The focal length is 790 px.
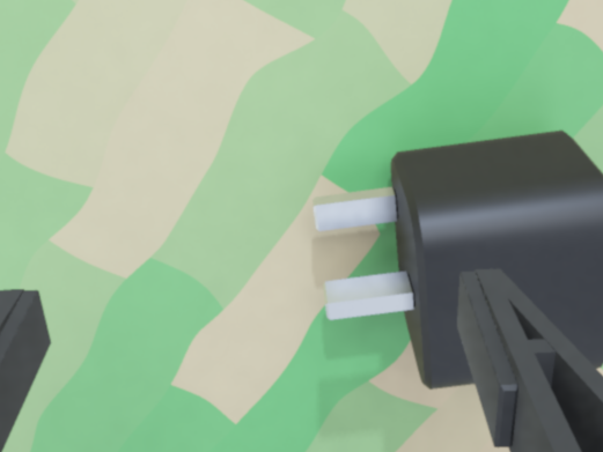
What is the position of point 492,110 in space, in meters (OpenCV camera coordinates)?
(0.041, -0.025, 0.171)

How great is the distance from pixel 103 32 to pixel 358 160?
2.36 inches

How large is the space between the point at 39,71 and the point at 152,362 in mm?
78

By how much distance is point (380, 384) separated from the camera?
208 mm

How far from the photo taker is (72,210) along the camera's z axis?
0.180 metres

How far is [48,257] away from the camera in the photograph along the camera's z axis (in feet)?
0.608

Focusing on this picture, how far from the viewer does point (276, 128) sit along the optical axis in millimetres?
172

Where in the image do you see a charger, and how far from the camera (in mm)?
(486, 223), 144 mm

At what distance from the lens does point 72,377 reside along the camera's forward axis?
203 millimetres

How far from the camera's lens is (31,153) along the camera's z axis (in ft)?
0.566

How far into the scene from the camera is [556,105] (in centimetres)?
17.1

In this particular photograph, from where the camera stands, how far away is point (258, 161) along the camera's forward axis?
0.175 m

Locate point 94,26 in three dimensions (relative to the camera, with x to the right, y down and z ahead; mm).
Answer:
(-42, -40, 160)
